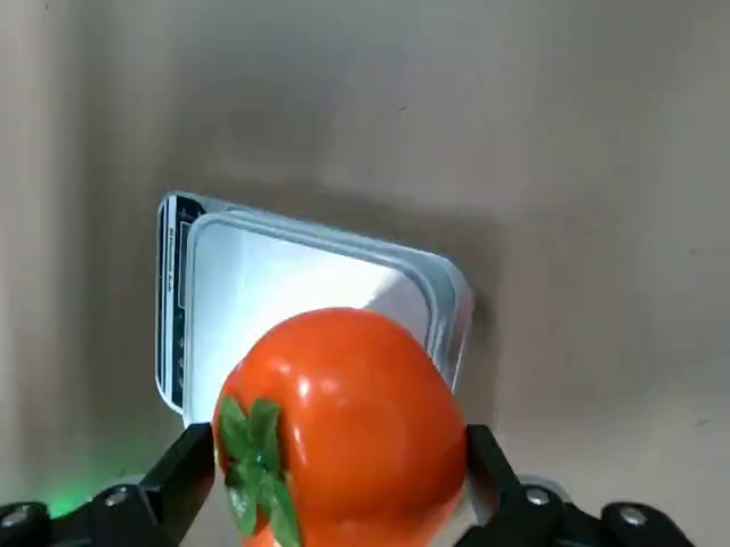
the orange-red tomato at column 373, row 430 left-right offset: right 11 millimetres
